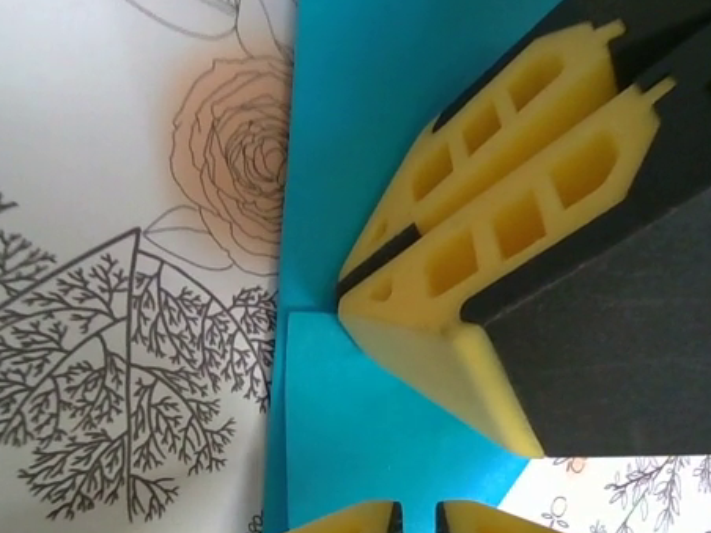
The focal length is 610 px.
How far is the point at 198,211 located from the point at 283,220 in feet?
0.051

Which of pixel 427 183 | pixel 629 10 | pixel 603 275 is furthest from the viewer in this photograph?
pixel 427 183

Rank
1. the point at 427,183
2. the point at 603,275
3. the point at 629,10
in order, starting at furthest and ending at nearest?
the point at 427,183
the point at 629,10
the point at 603,275

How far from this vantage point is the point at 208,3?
0.376 feet

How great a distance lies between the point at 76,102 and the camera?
0.102 metres

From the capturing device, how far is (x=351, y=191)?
12.6cm

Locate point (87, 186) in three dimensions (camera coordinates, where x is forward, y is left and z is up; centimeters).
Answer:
(10.2, 4.2, 1.3)

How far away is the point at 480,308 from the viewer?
0.261ft

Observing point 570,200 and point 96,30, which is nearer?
point 570,200

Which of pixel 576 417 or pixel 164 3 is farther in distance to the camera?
pixel 164 3

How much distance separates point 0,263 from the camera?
3.75 inches

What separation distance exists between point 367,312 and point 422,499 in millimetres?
53

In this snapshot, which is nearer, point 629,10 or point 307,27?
point 629,10

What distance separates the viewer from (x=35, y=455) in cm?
9.5

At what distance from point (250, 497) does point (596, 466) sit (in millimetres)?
102

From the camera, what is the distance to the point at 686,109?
70 mm

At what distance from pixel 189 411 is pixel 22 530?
2.9 cm

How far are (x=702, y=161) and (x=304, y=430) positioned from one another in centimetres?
8.3

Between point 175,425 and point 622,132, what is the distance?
0.084 metres

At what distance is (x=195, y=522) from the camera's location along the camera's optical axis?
0.107 meters

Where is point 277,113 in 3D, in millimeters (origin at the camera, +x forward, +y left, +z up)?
(120, 15, 29)

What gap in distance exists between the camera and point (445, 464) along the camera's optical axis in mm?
134

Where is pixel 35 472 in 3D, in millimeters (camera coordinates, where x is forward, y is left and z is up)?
(95, 49, -31)
